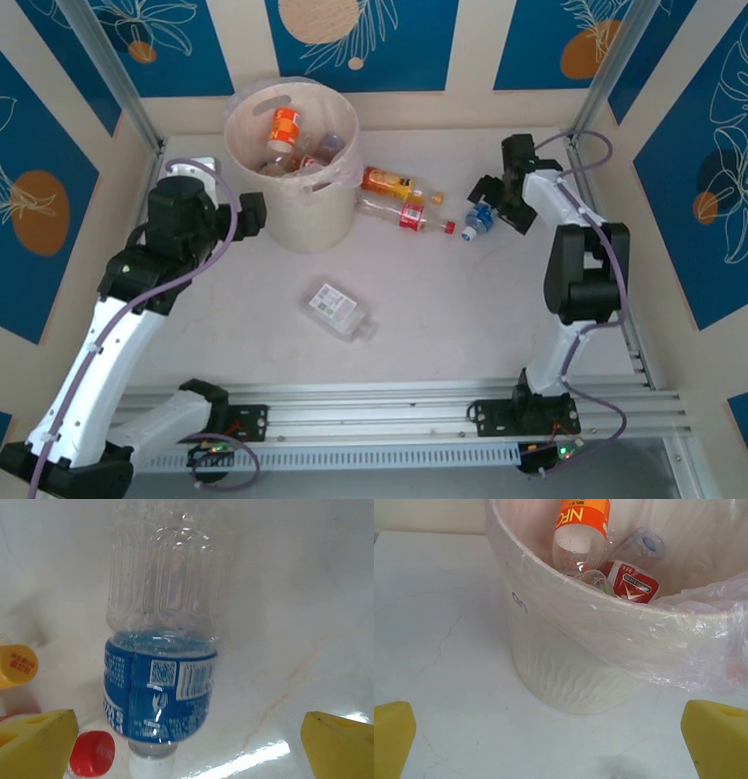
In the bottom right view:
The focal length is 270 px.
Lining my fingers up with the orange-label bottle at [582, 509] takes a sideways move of 3.8 cm to the right.
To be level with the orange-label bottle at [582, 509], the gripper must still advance 23.4 cm.
